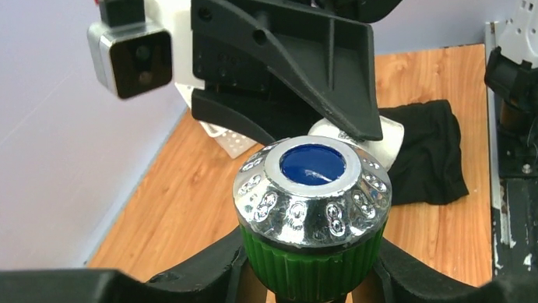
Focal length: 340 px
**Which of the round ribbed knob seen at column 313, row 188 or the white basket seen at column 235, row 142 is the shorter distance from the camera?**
Closer: the round ribbed knob

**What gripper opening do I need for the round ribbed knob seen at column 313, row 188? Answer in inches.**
It's about 1.2 in across.

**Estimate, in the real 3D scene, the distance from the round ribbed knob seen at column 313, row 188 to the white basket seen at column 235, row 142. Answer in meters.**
Straight line: 0.629 m.

